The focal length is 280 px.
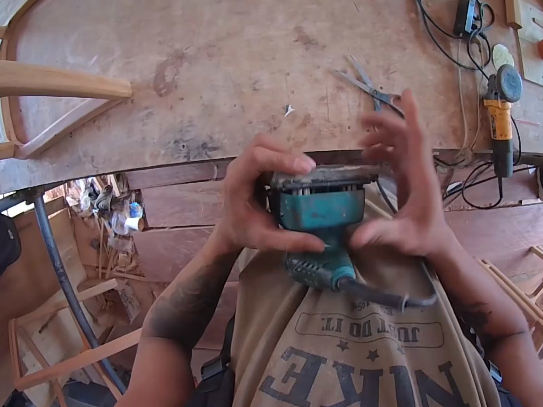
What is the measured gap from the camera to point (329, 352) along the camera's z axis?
0.213m

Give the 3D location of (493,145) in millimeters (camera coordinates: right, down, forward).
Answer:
(559, -151, 535)

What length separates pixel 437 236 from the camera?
259 mm

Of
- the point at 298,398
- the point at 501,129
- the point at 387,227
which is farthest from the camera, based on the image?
the point at 501,129

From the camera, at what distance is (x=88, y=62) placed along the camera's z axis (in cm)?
52.9

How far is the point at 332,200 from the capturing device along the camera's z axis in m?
0.260

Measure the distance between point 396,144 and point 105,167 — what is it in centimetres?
64.0

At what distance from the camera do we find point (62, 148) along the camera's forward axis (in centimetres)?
58.5

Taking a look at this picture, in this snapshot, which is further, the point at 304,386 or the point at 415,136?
the point at 415,136

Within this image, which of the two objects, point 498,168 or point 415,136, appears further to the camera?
point 498,168

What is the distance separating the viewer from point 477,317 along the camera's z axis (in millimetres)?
272

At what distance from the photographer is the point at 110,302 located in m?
1.581

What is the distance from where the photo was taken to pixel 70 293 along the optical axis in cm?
84.9

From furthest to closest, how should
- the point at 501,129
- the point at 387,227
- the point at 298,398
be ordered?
the point at 501,129, the point at 387,227, the point at 298,398

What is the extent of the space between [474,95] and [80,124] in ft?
3.214

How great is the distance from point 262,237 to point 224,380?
14.2 centimetres

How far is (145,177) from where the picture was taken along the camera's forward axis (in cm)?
139.8

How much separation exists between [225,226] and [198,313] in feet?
0.468

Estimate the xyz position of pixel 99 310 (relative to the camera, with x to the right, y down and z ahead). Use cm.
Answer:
(-121.4, 73.5, 158.8)

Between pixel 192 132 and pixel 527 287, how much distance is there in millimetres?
2567

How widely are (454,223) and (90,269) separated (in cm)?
228.3

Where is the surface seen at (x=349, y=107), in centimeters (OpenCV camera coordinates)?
(16.3, -20.6, 55.9)

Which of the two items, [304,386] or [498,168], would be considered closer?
[304,386]
